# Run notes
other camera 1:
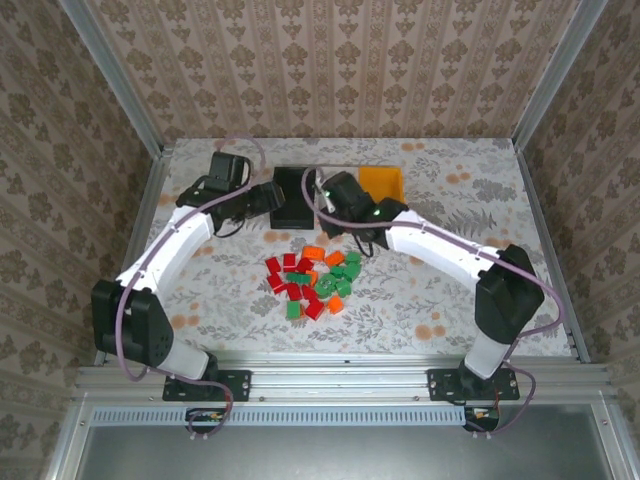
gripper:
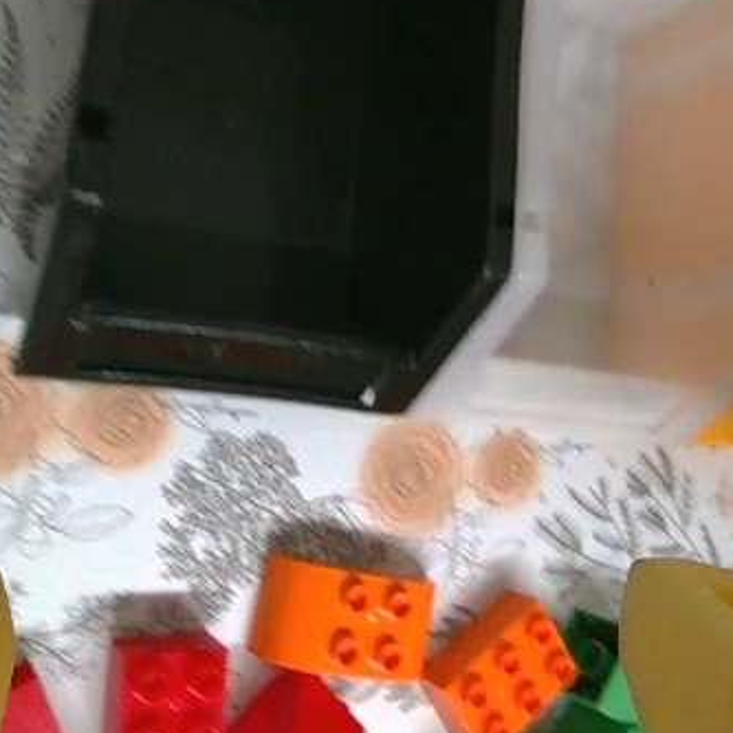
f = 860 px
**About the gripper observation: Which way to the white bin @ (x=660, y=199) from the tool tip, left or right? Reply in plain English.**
Going by the photo, right.

